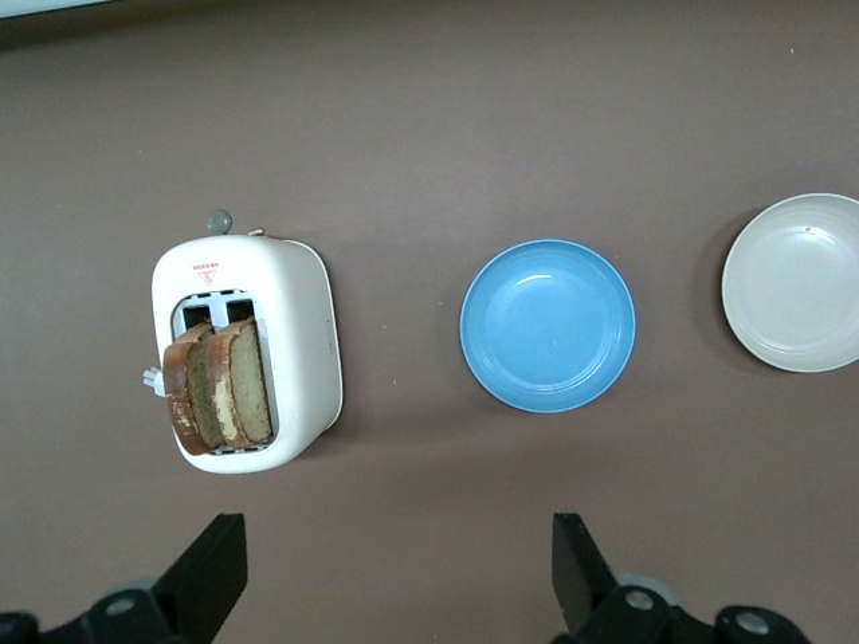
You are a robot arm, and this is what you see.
Give me the side offset to the bread slice at pixel (185,383), measured from the fingertips. Answer in cm. Just the number. Count right as positive.
-19.1

